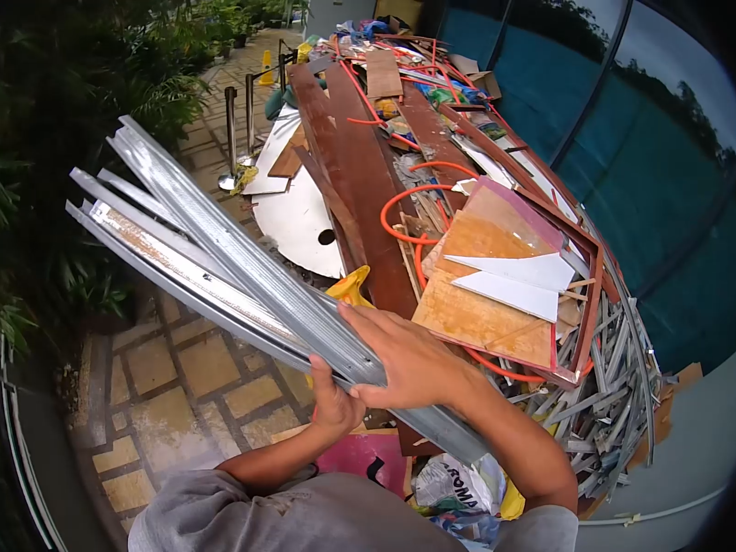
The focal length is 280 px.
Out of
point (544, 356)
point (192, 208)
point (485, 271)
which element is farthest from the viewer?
point (485, 271)

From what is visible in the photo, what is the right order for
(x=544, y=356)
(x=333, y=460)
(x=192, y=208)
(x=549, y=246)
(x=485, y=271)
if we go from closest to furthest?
(x=192, y=208) → (x=544, y=356) → (x=485, y=271) → (x=549, y=246) → (x=333, y=460)

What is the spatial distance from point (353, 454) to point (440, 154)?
5.247 feet

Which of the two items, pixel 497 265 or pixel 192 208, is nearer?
pixel 192 208

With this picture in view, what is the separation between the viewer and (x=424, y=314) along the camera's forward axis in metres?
0.902

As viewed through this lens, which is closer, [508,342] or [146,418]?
[508,342]

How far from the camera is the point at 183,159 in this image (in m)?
2.260

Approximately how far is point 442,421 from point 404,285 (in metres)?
0.794

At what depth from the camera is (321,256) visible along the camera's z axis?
1.717 m

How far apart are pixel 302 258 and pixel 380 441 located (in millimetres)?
1175

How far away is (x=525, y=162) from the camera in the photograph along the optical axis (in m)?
1.849

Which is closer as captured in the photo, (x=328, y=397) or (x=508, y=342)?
(x=328, y=397)

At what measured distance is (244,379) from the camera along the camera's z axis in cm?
130.8

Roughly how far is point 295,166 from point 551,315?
2073 millimetres

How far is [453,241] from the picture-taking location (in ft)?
3.310

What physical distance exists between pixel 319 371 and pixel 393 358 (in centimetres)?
8.9

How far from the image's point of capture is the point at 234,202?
82.11 inches

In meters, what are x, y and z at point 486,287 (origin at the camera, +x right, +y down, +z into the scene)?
(0.411, 0.038, 0.924)

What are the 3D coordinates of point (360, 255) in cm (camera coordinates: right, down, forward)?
(-3.7, -9.6, 134.9)

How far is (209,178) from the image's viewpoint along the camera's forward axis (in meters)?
2.175

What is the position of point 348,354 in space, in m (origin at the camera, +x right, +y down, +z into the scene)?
(-0.023, 0.096, 0.338)

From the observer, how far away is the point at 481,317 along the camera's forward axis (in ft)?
2.923

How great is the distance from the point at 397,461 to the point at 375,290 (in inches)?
33.62
